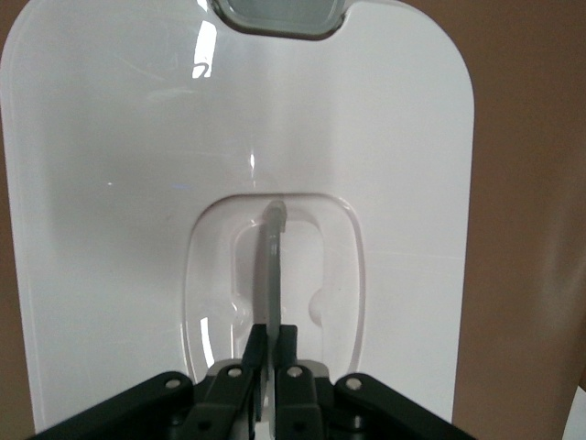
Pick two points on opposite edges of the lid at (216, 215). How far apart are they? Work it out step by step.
Real size ≈ 22.5 cm
Edges: (11, 215), (467, 215)
Apparent size = 467 - 11 = 456 px
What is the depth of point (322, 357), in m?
0.192
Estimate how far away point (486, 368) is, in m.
0.538
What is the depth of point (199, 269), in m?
0.172
